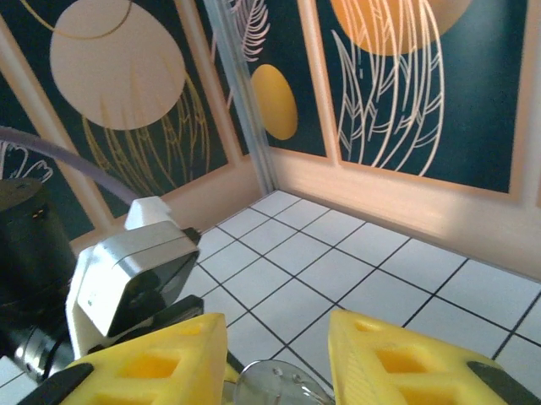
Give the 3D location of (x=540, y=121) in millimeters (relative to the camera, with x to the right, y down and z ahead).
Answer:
(316, -99, 386)

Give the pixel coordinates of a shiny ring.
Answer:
[270, 379]

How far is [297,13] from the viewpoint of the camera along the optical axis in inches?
23.41

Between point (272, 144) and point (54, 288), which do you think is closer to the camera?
point (54, 288)

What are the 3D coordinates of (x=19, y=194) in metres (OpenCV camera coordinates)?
(-0.139, -0.006, 0.183)

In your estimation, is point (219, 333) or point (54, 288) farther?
point (54, 288)

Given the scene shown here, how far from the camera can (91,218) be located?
705mm

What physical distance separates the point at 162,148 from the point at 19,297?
61.9cm

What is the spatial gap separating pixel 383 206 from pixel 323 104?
0.232 meters

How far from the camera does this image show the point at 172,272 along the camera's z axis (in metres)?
0.149

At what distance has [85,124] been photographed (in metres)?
0.662

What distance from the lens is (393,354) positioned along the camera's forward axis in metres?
0.070

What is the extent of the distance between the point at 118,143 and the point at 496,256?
0.729m

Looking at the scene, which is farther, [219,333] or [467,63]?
[467,63]

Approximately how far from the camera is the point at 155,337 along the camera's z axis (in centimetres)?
7.4

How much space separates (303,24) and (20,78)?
51.3 centimetres

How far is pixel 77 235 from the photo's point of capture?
2.280 ft

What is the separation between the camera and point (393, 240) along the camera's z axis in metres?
0.606
